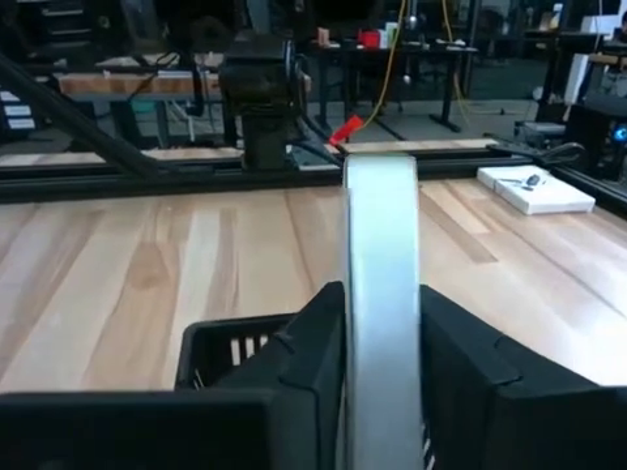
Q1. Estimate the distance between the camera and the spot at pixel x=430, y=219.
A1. Roughly 0.43 m from the viewpoint.

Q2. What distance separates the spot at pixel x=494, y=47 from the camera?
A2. Somewhere near 4.05 m.

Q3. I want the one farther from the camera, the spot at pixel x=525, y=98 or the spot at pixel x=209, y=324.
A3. I'd go with the spot at pixel x=525, y=98.

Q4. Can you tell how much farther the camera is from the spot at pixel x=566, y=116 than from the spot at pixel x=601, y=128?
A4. Just about 0.53 m.

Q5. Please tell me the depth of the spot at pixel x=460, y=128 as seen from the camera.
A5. The camera is 3.88 m from the spot at pixel x=460, y=128.

